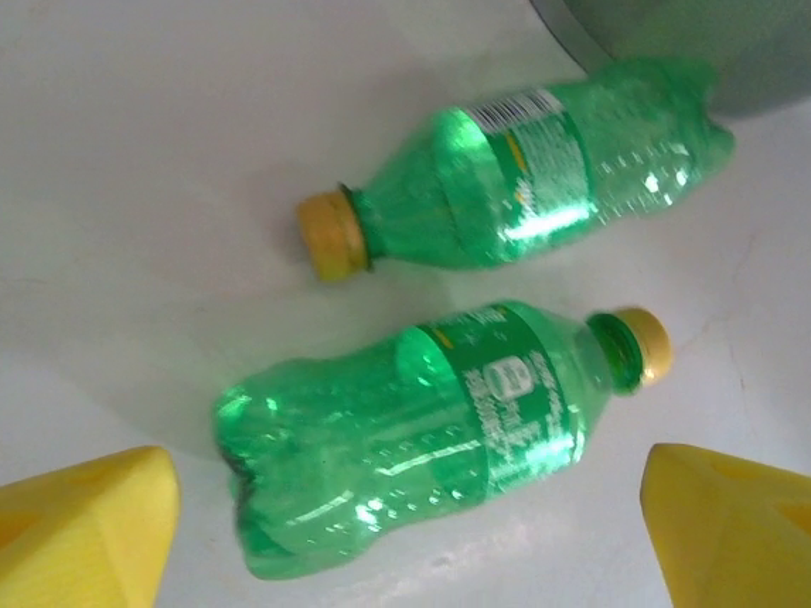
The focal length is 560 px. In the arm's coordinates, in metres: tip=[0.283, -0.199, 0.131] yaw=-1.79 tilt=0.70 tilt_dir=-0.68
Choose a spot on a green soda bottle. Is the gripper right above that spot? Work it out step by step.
Green soda bottle: pixel (378, 439)
Going straight down, the gripper lands at: (327, 430)
Error right in the image ≈ 0.014 m
Error up in the image ≈ -0.002 m
Image right, in the arm's axes = (cos(yaw), sin(yaw)) = (cos(-1.79), sin(-1.79)) = (-0.217, -0.976)
Image up, in the arm's axes = (-sin(yaw), cos(yaw)) = (0.976, -0.217)
Move = error right × image right + error up × image up = 0.014 × (-0.217, -0.976) + (-0.002) × (0.976, -0.217) = (-0.005, -0.013) m
Goal = tip + move = (0.283, -0.199) + (-0.005, -0.013) = (0.278, -0.212) m
Length of the move = √((-0.005)² + (-0.013)²) = 0.014 m
Lined up (within 0.02 m)? 0.014 < 0.02, so yes
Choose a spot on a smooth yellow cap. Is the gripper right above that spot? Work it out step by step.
Smooth yellow cap: pixel (329, 219)
Going straight down, the gripper lands at: (327, 430)
Error right in the image ≈ 0.003 m
Error up in the image ≈ 0.064 m
Image right, in the arm's axes = (cos(yaw), sin(yaw)) = (cos(-1.79), sin(-1.79)) = (-0.217, -0.976)
Image up, in the arm's axes = (-sin(yaw), cos(yaw)) = (0.976, -0.217)
Move = error right × image right + error up × image up = 0.003 × (-0.217, -0.976) + 0.064 × (0.976, -0.217) = (0.062, -0.017) m
Goal = tip + move = (0.283, -0.199) + (0.062, -0.017) = (0.345, -0.216) m
Length of the move = √(0.062² + (-0.017)²) = 0.064 m
Lined up (within 0.02 m)? 0.064 ≥ 0.02, so no
